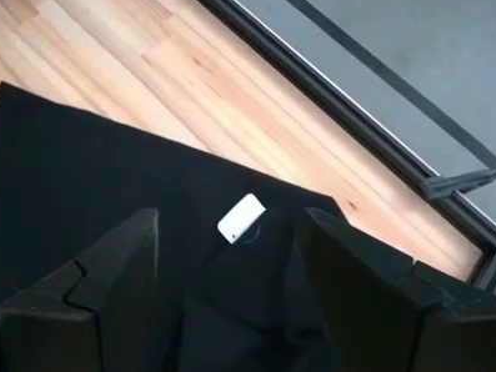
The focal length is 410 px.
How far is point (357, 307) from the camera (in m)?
0.079
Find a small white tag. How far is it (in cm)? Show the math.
Pixel: (246, 210)
Opposite edges: (223, 235), (258, 200)
Size in the image = sqrt((258 - 223)**2 + (235 - 200)**2) = 49 px
Real size ~ 4.8 cm
Depth = focal length * real size / size in the image = 410 * 4.8 / 49 = 40.2 cm
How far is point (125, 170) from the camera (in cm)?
38.2
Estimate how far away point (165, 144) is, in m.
0.401
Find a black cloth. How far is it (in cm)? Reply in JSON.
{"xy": [60, 170], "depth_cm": 37.2}
